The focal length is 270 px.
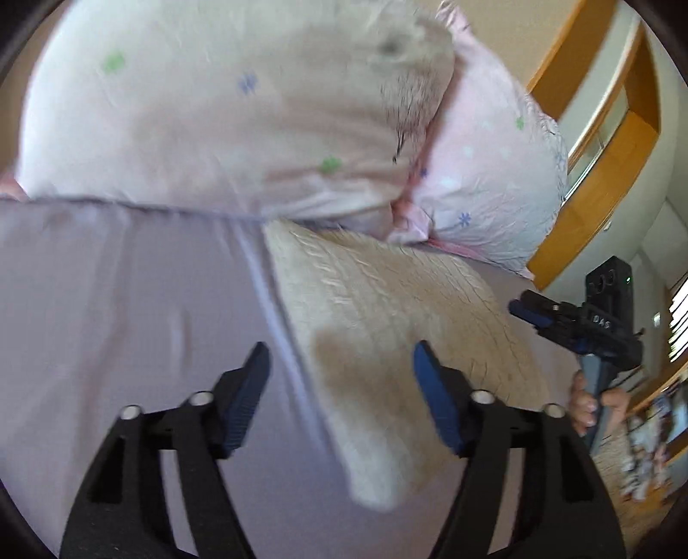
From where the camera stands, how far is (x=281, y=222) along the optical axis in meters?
0.26

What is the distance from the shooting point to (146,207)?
19.8 centimetres

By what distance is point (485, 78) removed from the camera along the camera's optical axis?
0.880 feet

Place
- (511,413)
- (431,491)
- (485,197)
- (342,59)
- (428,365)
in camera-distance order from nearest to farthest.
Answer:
(511,413) → (428,365) → (431,491) → (342,59) → (485,197)

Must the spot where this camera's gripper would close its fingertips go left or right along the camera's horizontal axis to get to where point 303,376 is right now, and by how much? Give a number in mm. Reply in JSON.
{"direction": "left", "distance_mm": 26}

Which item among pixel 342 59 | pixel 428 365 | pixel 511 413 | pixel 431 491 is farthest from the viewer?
pixel 342 59

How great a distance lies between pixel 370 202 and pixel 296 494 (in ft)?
0.91

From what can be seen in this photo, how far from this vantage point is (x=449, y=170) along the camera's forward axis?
32.7 cm

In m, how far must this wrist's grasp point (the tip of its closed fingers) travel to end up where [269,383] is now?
0.06

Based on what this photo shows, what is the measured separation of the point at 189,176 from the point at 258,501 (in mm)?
246

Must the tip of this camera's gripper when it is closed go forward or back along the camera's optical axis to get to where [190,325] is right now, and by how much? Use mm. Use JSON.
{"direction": "forward", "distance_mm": 26}

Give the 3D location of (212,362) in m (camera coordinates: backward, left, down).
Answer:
(-0.148, 0.083, 0.052)

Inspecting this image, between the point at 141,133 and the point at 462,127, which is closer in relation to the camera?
the point at 141,133

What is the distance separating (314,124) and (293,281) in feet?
0.48

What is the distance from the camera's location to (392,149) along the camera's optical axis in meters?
0.28

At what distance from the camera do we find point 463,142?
0.31 meters

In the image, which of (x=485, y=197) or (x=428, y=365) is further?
(x=485, y=197)

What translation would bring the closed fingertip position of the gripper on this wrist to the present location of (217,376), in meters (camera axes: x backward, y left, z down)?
(-0.013, 0.078, 0.024)

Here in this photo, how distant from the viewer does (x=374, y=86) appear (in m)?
0.21

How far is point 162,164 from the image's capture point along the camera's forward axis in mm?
171

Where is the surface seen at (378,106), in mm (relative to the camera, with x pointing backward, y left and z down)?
(-230, -37, -182)

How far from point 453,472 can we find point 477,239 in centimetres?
36.1

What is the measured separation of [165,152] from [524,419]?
0.911 ft

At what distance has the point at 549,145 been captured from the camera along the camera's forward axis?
33.1 centimetres

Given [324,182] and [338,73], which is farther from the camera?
[324,182]

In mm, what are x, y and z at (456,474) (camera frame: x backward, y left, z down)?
(-158, -93, 157)

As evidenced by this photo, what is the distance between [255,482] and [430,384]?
0.11 m
